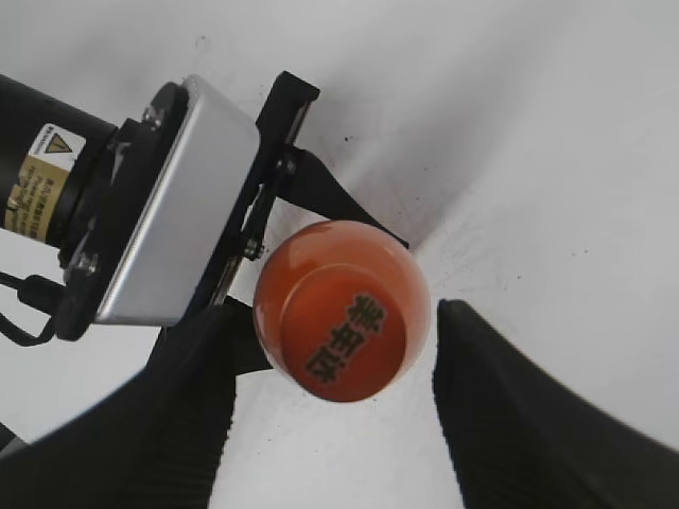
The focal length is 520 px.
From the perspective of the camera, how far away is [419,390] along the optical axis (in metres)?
0.352

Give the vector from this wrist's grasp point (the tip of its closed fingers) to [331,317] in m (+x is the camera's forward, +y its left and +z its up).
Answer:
(0.009, 0.001, 0.005)

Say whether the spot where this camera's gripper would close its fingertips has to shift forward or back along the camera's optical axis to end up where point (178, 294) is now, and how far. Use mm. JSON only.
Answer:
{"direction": "forward", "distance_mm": 37}

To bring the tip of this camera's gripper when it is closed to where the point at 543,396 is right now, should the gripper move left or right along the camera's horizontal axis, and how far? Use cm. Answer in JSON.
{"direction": "right", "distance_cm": 3.2}

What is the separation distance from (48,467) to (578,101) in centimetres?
36.7

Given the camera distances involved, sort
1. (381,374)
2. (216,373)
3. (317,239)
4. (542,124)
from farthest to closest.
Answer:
(542,124)
(317,239)
(381,374)
(216,373)

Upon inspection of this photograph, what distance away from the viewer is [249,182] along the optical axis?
21.3 cm

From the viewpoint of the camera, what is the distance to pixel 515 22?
1.157ft

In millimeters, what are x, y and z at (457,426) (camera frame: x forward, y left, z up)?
(103, -23, -38)

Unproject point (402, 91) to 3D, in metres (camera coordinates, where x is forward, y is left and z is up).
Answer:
(0.354, -0.041, 0.097)

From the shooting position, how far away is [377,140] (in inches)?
13.94

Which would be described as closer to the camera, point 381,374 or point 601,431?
point 601,431

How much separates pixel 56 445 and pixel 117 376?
0.320 m

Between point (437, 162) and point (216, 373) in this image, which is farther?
point (437, 162)

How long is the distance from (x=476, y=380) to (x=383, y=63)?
0.299m

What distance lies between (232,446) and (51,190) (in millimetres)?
232

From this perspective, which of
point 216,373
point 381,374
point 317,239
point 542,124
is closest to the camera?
point 216,373

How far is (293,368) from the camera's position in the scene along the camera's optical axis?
12.9cm

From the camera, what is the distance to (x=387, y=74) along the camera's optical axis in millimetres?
354

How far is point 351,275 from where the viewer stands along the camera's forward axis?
0.138m

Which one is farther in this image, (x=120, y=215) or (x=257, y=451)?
(x=257, y=451)

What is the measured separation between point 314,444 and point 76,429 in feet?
0.999

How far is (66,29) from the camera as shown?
35.7cm

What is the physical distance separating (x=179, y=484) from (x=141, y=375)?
1.8cm

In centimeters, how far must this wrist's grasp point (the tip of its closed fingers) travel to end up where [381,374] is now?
1.7

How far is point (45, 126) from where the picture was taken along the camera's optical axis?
19.1 cm

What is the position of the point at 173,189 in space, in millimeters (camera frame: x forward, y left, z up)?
(146, 47, 13)
